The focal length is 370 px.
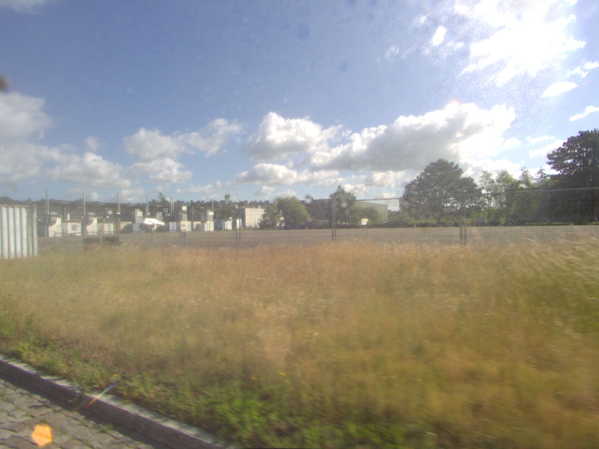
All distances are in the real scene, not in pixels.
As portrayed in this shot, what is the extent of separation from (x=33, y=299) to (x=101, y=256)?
184 inches

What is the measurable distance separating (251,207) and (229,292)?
6.85 m

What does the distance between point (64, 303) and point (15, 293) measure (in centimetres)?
148

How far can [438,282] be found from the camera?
5.63 metres

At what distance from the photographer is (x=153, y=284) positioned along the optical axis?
23.2 ft

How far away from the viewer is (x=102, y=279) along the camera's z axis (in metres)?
7.83

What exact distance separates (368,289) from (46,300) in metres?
5.03

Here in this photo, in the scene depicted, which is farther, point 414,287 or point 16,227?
point 16,227

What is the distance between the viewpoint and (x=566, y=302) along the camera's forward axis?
15.0 ft

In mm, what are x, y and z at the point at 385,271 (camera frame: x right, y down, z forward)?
(1463, 765, 6369)

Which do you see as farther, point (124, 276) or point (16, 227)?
point (16, 227)

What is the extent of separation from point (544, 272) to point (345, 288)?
2.42 metres

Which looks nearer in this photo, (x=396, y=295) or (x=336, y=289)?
(x=336, y=289)

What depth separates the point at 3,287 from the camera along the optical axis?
709 cm

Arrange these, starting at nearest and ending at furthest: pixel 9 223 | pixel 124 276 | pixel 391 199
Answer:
pixel 124 276
pixel 391 199
pixel 9 223

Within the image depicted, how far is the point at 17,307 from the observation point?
18.0ft

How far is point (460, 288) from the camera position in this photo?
5.48 meters

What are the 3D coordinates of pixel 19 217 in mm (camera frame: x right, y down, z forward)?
(-12872, -298, 16186)

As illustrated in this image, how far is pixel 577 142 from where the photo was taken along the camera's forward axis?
79820mm

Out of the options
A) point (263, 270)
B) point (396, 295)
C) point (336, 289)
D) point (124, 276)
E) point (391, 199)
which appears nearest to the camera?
point (336, 289)

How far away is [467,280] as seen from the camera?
15.7 feet

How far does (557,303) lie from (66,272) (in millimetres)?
9867

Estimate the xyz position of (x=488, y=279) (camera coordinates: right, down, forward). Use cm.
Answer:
(285, 80, 573)
